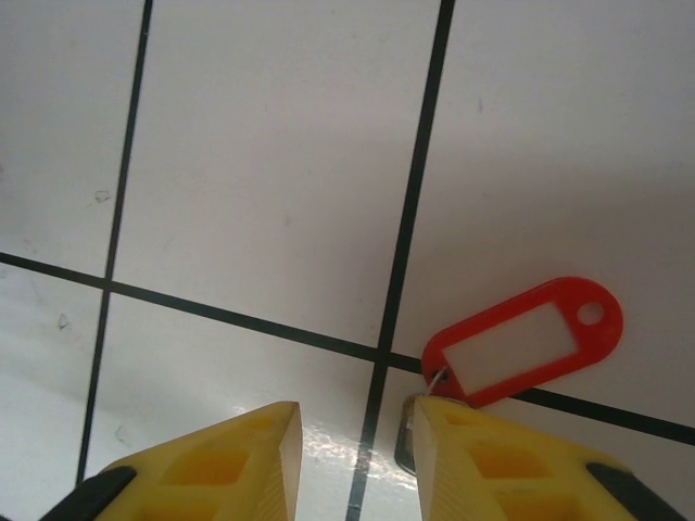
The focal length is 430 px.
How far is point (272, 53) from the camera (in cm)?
12.9
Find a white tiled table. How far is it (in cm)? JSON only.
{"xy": [262, 163], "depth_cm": 13.0}
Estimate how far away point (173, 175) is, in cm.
14.0
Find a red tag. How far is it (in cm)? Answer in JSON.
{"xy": [527, 340], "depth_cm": 10.7}
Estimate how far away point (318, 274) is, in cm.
12.4
